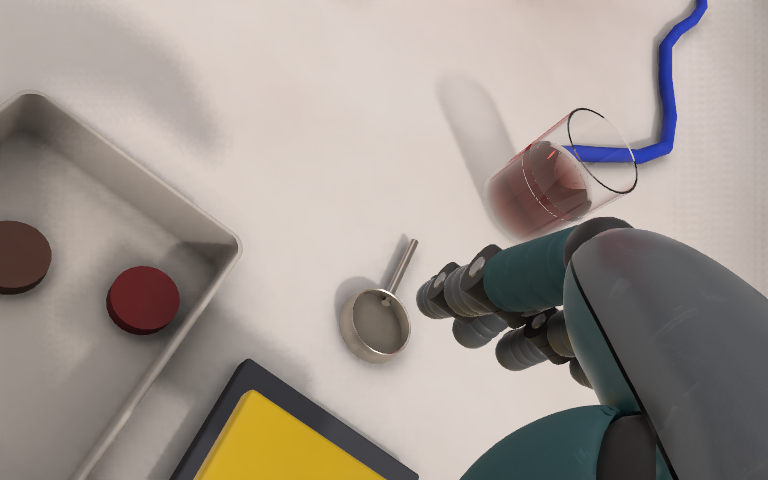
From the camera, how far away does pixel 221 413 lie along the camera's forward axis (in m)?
0.33

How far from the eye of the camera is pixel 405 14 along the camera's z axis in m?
0.58

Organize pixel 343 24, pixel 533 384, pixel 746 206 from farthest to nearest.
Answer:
pixel 746 206 > pixel 343 24 > pixel 533 384

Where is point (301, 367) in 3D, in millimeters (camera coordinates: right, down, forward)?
(-47, 73, 380)

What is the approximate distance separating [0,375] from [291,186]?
0.20 metres

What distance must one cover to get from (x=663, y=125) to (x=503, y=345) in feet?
2.03

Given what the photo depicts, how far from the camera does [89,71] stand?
0.39 m

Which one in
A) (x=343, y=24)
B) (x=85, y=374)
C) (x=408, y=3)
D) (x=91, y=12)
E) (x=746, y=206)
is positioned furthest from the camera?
(x=746, y=206)

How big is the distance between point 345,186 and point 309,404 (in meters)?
0.16

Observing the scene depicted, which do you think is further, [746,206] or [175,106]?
[746,206]

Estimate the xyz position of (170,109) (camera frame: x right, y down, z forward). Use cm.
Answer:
(-13.0, -8.0, 40.6)

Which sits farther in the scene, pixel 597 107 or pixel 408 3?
pixel 597 107

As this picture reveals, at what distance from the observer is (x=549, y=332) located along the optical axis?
0.684 feet

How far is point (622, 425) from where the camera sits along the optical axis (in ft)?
0.31

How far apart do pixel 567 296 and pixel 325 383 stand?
0.28m

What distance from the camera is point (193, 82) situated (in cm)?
42.5

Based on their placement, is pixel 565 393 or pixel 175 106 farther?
pixel 565 393

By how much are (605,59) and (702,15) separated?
1.039 feet

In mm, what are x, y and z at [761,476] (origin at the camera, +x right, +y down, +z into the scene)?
(42, 26, 75)

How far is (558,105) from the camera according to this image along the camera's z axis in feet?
2.17

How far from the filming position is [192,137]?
40.7 cm

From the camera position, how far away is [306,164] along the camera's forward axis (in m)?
0.45
